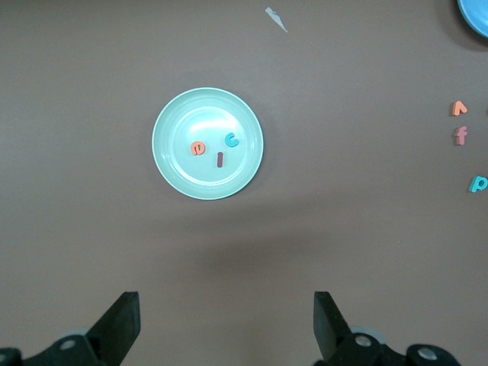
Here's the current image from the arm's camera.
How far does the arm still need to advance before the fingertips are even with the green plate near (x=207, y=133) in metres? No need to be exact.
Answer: About 0.39 metres.
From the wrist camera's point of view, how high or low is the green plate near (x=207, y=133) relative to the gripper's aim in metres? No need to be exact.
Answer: 0.12 metres up.
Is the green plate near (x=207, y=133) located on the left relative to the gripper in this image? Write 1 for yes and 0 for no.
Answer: 1
